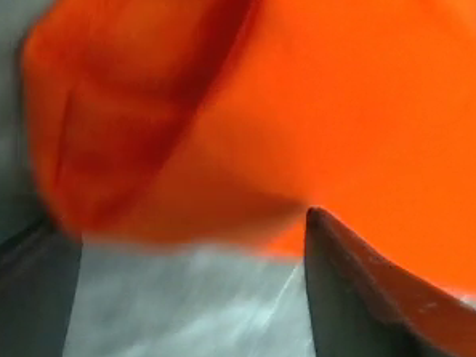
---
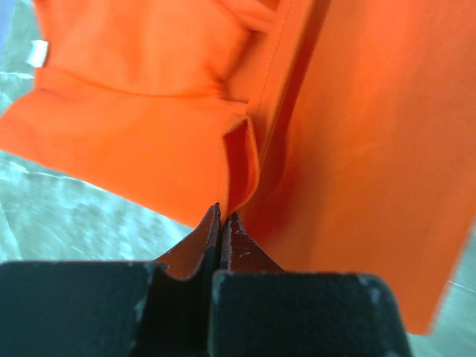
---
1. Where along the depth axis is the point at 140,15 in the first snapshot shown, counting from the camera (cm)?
Roughly 13.8 centimetres.
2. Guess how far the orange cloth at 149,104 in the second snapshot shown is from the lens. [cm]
Roughly 23.2 centimetres.
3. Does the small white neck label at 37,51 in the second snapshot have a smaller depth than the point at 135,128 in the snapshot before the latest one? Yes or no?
No.
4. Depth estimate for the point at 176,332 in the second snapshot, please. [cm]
Roughly 5.2 centimetres.
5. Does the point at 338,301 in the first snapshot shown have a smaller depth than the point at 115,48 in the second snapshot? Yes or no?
Yes.
